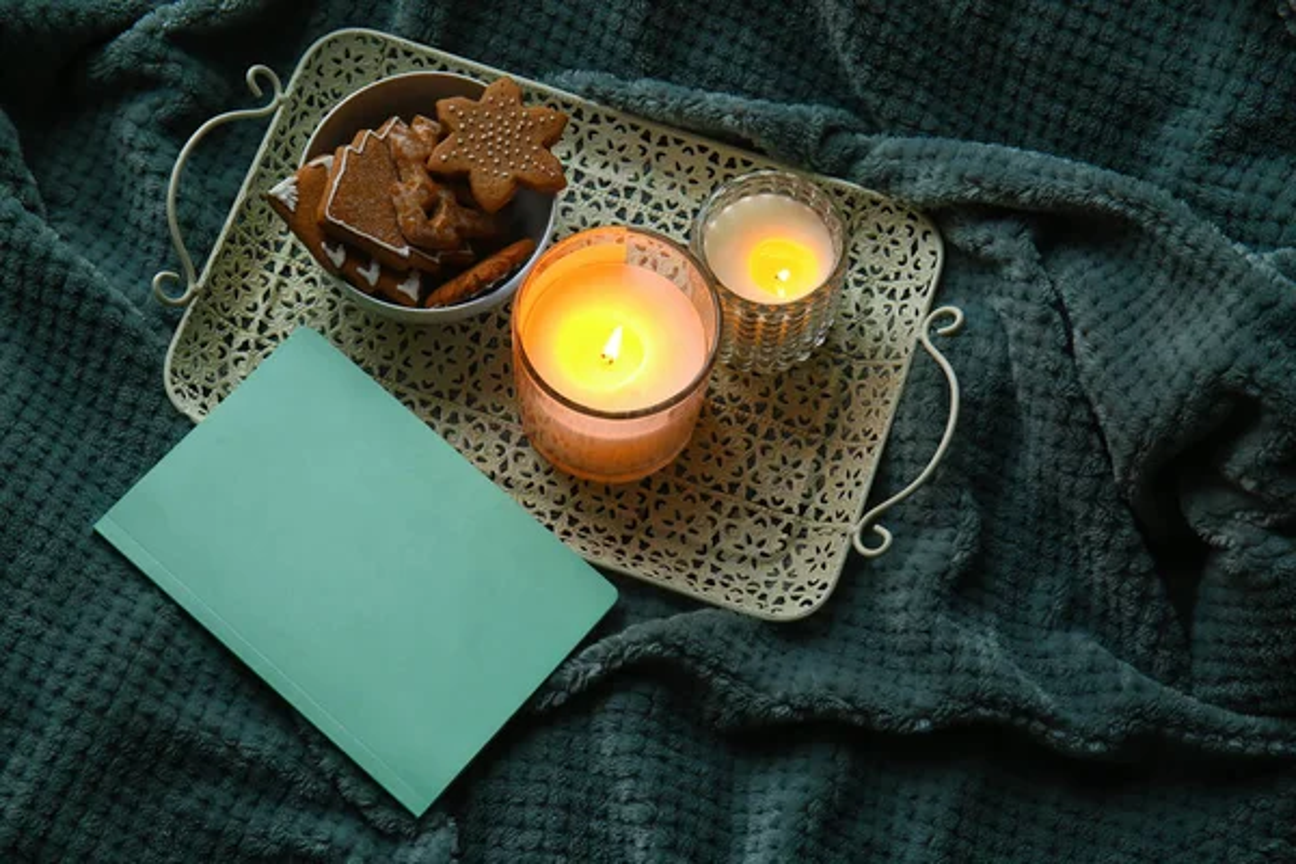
Test: the lit candle at (614, 353) width greater than 7 cm?
A: No
B: Yes
B
Test: the white ceramic bowl width greater than 9.7 cm?
A: No
B: Yes
B
Test: the mint green book width greater than 30 cm?
A: No
B: Yes
A
The mint green book: how long?
A: 5.8 cm
B: 13.4 cm
C: 20.5 cm
D: 8.8 cm
C
Looking at this photo, what's the depth of the mint green book?
A: 53.0 cm
B: 26.5 cm
C: 105.8 cm
C
How big is the gingerbread cookie at (331, 251) along its longest side?
A: 8.3 cm
B: 14.9 cm
A
The decorative metal tray length?
A: 81.7 cm
B: 39.7 cm
B
